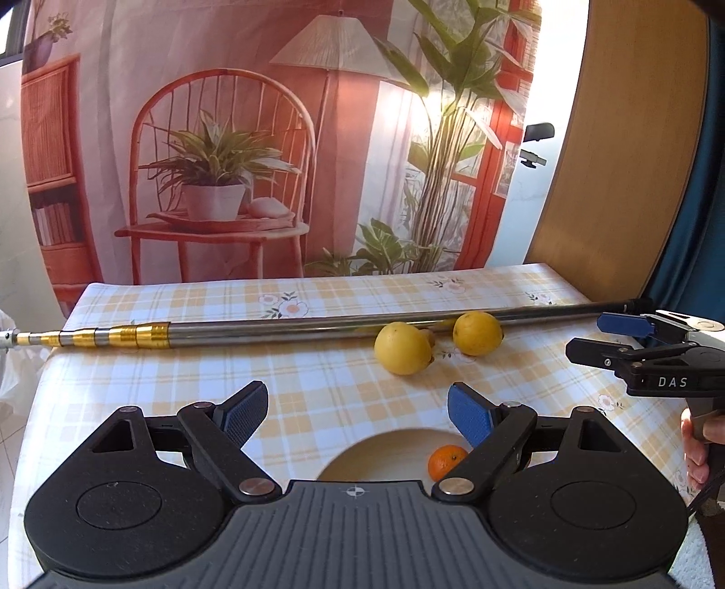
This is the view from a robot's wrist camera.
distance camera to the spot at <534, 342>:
451 millimeters
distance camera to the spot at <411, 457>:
275 millimeters
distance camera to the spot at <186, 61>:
474 millimeters
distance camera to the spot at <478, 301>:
527 millimeters
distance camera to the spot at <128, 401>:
277 millimeters
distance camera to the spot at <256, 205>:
704 millimeters
